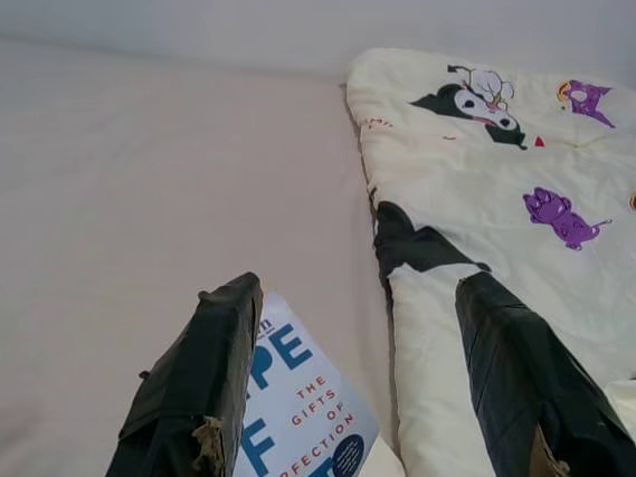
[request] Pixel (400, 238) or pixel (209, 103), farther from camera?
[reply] Pixel (209, 103), it's more distant.
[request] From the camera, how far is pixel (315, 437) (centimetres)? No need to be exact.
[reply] Estimated at 36 cm.
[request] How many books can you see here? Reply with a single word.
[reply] One
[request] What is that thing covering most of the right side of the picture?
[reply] A cream quilted fabric with cartoon prints
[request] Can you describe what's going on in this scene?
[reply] Two dark, tape-wrapped gripper fingers reach in from the bottom of the view over a pale, smooth surface. A book with blue and red lettering on a light cover lies partly behind the left finger. On the right is a cream padded fabric printed with cartoon characters in black and purple.
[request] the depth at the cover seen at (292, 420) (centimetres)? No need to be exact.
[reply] That's 37 cm.
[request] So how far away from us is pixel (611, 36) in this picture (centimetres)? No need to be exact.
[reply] About 86 cm.
